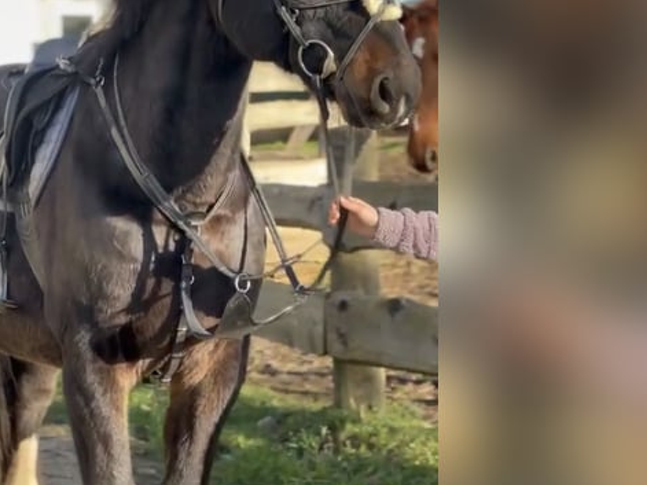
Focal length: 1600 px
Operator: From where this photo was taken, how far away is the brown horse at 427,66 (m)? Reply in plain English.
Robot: Somewhere near 4.48 m.
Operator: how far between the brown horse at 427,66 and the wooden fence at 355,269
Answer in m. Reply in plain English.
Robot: Straight line: 0.67 m.
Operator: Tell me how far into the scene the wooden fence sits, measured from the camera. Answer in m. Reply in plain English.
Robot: Maybe 4.75 m.
